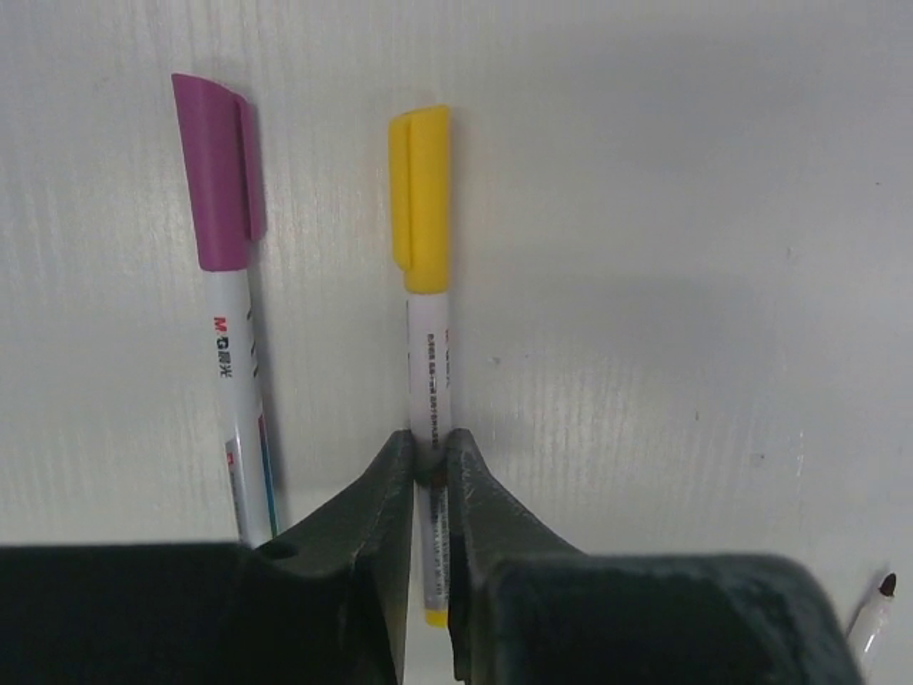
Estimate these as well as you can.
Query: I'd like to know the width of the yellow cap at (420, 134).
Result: approx. 1.3cm
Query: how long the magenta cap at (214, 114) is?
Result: approx. 4.0cm
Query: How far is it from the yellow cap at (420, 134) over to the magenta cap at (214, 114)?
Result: approx. 4.4cm
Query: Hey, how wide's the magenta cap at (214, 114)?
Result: approx. 1.5cm
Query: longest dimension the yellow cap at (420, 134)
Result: approx. 3.9cm
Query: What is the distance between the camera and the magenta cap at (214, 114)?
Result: approx. 11.7cm
